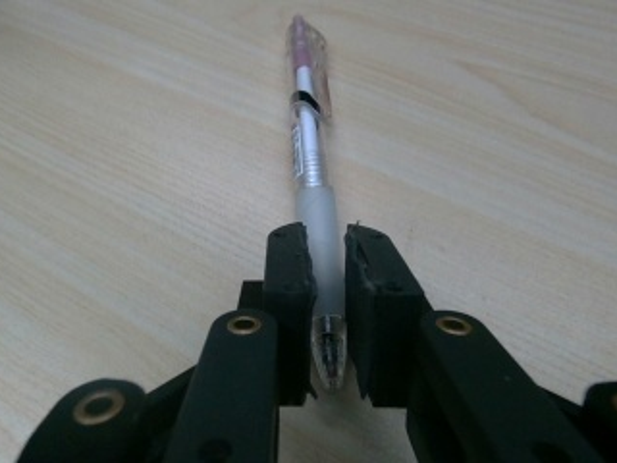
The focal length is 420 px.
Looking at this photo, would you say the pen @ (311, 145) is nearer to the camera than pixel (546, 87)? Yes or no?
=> Yes
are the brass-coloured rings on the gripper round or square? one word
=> round
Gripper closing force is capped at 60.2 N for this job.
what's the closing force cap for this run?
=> 60.2 N
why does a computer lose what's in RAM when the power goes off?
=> RAM is volatile, so it needs constant power to hold its data.
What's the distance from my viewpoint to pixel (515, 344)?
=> Roughly 11 cm.
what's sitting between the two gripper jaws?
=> the front end of a pen
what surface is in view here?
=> light wood-grain surface
